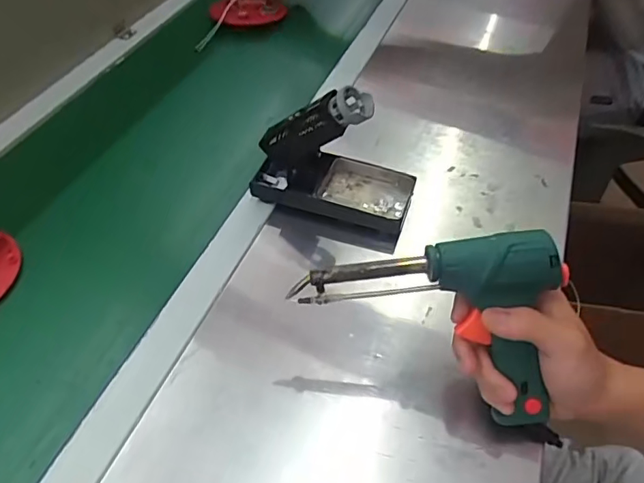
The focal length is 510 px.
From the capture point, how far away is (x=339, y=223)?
0.54 metres

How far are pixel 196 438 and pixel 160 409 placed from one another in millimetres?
39

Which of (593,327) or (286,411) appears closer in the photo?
(286,411)

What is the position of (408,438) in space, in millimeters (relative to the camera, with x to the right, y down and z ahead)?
(67, 152, 395)

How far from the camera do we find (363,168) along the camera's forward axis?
1.865ft

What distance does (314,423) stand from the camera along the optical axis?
401 mm

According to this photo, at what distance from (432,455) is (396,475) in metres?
0.03

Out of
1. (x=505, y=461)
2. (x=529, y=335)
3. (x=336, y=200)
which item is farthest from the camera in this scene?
(x=336, y=200)

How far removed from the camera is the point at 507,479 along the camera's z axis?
1.236 ft

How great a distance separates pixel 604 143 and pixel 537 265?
3.151 feet

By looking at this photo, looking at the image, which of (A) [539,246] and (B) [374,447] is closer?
(A) [539,246]

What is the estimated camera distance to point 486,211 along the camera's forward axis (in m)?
0.56

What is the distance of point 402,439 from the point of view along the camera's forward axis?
1.293ft

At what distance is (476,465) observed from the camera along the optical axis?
0.38 meters

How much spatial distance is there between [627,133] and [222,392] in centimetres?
110.2

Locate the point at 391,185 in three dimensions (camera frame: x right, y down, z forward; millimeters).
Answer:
(77, -62, 568)

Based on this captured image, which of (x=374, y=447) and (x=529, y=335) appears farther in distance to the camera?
(x=374, y=447)

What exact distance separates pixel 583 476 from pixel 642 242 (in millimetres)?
886

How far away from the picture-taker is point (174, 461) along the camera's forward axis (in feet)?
1.23

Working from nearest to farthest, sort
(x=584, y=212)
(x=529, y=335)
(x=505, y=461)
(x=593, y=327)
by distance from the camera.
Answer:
(x=529, y=335) → (x=505, y=461) → (x=593, y=327) → (x=584, y=212)

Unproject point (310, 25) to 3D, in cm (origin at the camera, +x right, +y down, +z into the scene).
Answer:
(-2.1, -40.5, 96.2)

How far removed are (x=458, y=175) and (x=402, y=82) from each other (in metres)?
0.46

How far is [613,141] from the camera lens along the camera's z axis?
114.8 cm
